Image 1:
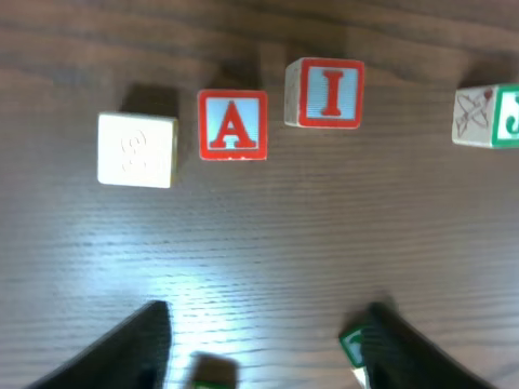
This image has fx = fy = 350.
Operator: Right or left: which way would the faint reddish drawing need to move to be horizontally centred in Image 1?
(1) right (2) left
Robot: 2
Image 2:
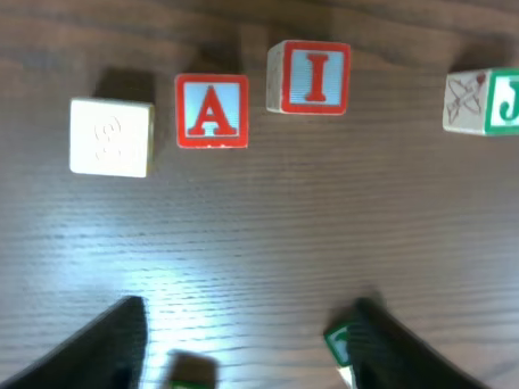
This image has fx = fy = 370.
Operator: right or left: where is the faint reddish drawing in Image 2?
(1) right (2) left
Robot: 1
